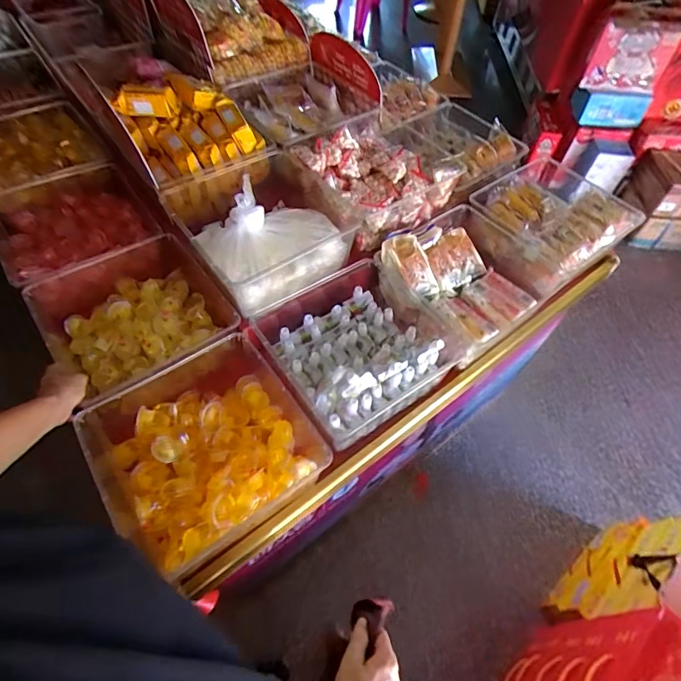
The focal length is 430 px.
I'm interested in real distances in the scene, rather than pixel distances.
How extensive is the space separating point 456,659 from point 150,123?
1671mm

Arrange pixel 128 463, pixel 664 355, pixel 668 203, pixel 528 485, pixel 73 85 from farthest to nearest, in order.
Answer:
pixel 668 203
pixel 664 355
pixel 528 485
pixel 73 85
pixel 128 463

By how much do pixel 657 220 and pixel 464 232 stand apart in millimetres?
1995

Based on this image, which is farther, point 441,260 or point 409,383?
point 441,260

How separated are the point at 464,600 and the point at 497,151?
131.1 centimetres

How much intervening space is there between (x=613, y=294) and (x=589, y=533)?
1.225m

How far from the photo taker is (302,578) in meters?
1.305

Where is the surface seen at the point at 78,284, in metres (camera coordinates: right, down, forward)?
(-0.618, -0.132, 1.014)

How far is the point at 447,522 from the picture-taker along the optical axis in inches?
54.57

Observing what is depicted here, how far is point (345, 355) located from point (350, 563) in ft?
2.662

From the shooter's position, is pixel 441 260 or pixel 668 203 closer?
pixel 441 260

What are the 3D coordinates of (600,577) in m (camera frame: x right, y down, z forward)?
(0.681, 0.623, 1.127)

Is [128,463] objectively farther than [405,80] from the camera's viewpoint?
No

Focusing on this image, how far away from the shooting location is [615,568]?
1.107m

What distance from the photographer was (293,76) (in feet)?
4.987

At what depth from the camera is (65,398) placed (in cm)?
67.0

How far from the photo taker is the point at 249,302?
82.3 centimetres

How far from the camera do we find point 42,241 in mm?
1153

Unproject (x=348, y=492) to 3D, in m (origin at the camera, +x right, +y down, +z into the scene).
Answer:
(0.018, 0.336, 0.949)

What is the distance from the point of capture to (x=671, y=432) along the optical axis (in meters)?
1.665

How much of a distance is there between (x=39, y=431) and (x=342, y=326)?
1.791 ft

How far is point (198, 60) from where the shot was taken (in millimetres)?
1478

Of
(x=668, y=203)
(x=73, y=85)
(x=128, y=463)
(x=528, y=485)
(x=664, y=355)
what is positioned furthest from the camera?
(x=668, y=203)
